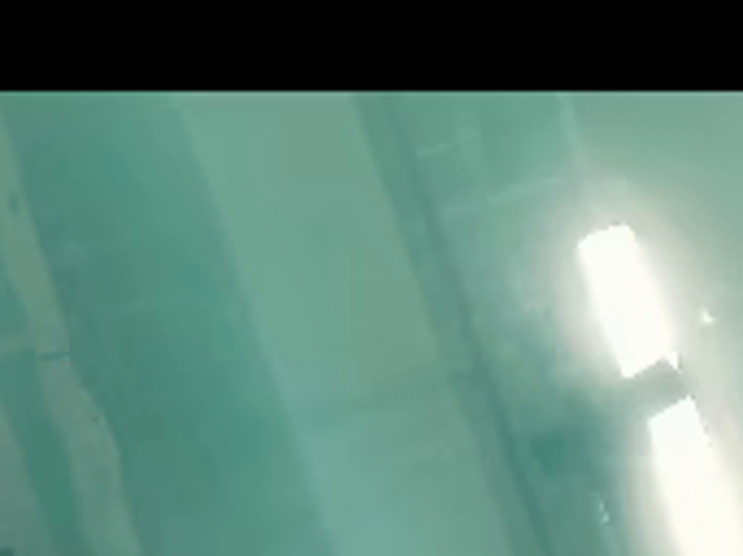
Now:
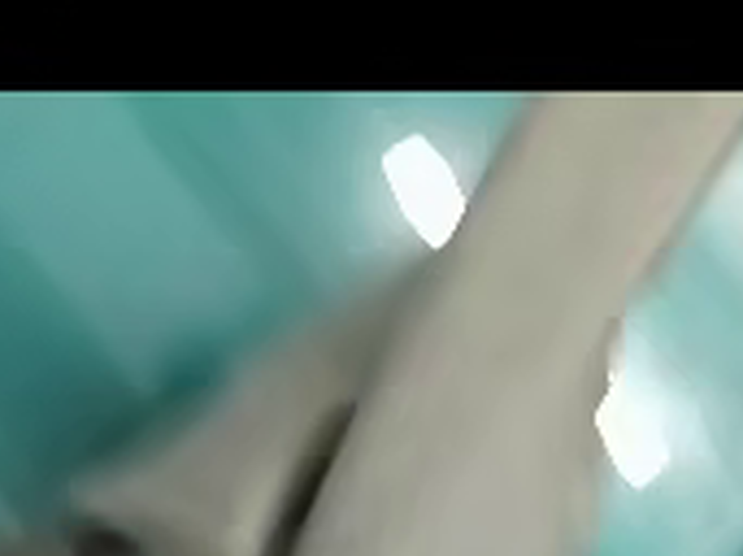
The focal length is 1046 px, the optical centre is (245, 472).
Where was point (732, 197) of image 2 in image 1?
out of view
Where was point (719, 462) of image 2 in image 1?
out of view
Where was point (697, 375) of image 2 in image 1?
out of view
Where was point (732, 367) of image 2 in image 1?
out of view
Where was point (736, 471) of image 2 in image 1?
out of view
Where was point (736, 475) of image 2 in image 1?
out of view
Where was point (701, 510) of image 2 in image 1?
out of view
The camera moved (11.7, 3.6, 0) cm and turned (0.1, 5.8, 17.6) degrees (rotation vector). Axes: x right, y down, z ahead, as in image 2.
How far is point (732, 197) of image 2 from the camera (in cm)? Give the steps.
Same point in image 1: out of view, so can't triangulate
Depth by eye ≈ 72.4 cm
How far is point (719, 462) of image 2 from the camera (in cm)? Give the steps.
Same point in image 1: out of view, so can't triangulate
Depth by eye ≈ 66.4 cm
